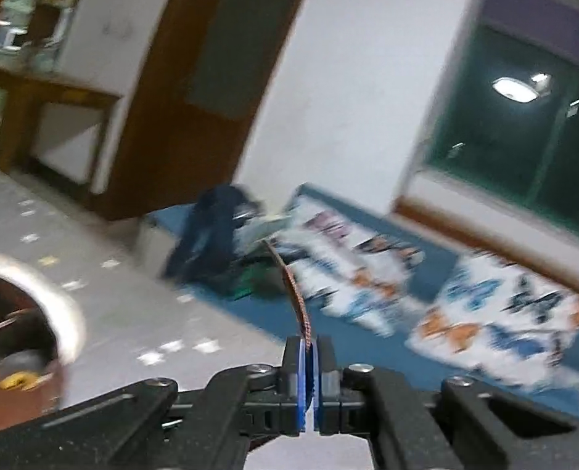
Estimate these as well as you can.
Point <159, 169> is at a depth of 109 in.
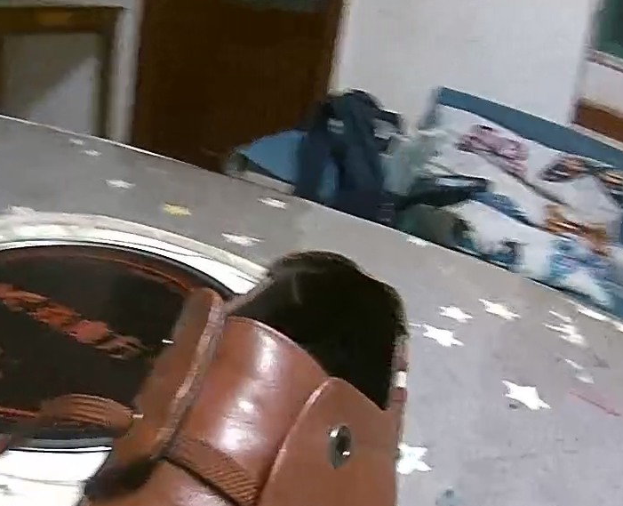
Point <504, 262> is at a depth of 63 in.
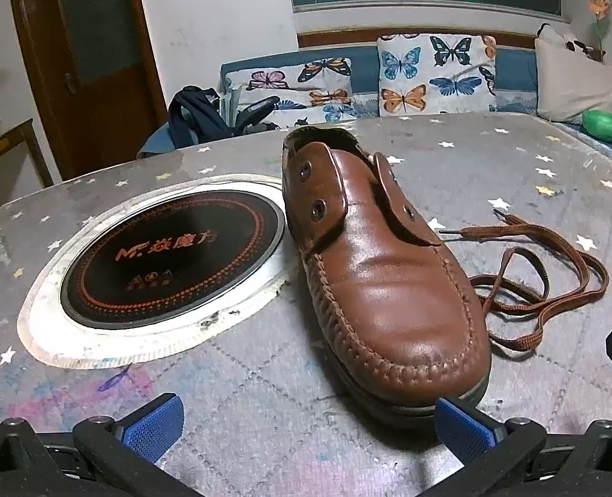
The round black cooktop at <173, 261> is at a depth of 14 in.
